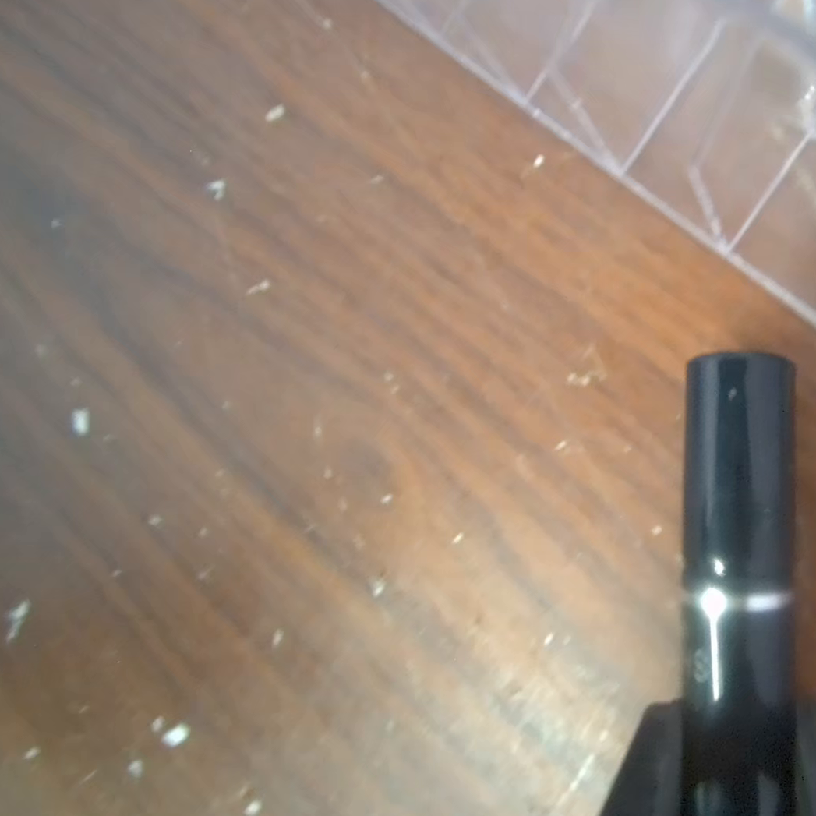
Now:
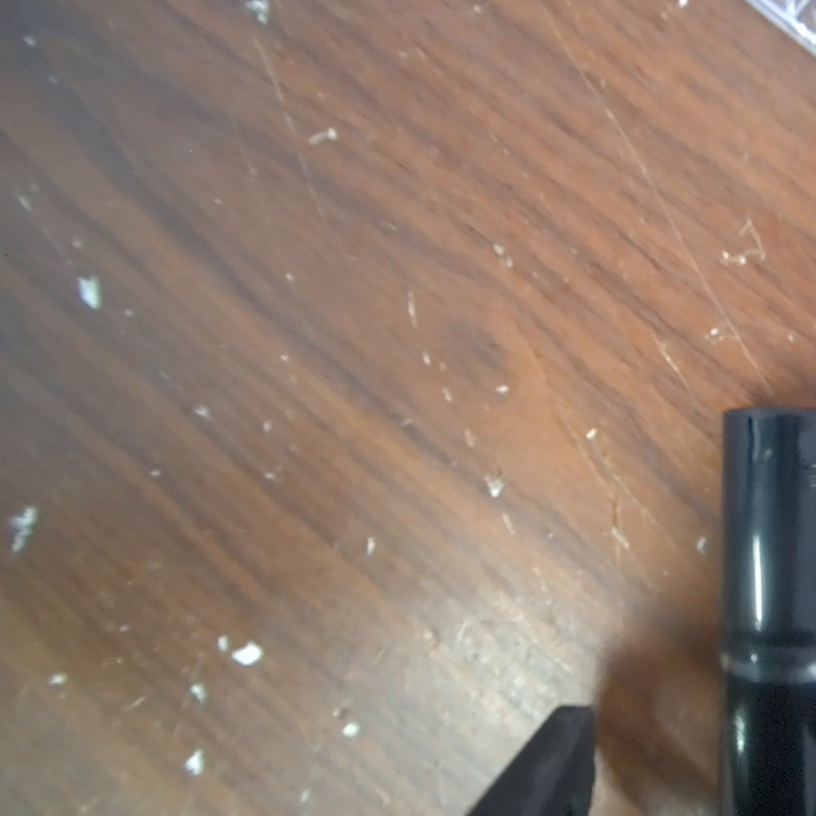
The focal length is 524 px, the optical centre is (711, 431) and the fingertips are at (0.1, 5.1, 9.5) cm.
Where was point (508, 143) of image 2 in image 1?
[398, 287]
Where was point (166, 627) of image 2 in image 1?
[115, 708]
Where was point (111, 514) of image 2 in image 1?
[82, 609]
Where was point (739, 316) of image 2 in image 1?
[582, 430]
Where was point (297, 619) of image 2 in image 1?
[216, 703]
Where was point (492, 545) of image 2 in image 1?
[374, 640]
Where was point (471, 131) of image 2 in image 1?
[370, 278]
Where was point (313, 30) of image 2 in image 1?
[255, 203]
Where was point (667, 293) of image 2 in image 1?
[522, 411]
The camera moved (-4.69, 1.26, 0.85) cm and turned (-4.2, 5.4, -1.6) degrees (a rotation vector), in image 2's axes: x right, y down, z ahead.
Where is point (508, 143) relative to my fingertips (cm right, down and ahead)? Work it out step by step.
Match in image 1: (398, 287)
Lens distortion: small
Corrected for the turn = (398, 287) rotated by (4.2, -5.4, 1.6) degrees = (323, 223)
Disparity in x = 323 - 508 = -185 px
Pixels from centre = 323 - 711 = -388 px
Depth = (focal length * move right - pixels from centre * move ahead) / disparity = (524 * (-4.69) - (-388) * 0.85) / (-185) = (-2457.56 - (-329.8)) / (-185) = -2127.76 / (-185) = 11.5 cm
Right of the camera ~ -4.5 cm
Down from the camera ~ -5.9 cm
From the fingertips = (right, down, depth) - fingertips = (-4.5, -5.9, 11.5) - (0.1, 5.1, 9.5) = (-4.6, -11.0, 2.0) cm
Between the fingers? no
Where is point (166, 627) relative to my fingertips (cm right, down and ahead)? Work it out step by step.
Match in image 1: (115, 708)
Lens distortion: small
Corrected for the turn = (115, 708) rotated by (4.2, -5.4, 1.6) degrees = (6, 672)
Disparity in x = 6 - 166 = -160 px
Pixels from centre = 6 - 711 = -705 px
Depth = (focal length * move right - pixels from centre * move ahead) / disparity = (524 * (-4.69) - (-705) * 0.85) / (-160) = (-2457.56 - (-599.25)) / (-160) = -1858.31 / (-160) = 11.6 cm
Right of the camera ~ -12.2 cm
Down from the camera ~ 4.1 cm
From the fingertips = (right, down, depth) - fingertips = (-12.2, 4.1, 11.6) - (0.1, 5.1, 9.5) = (-12.3, -1.0, 2.1) cm
Between the fingers? no
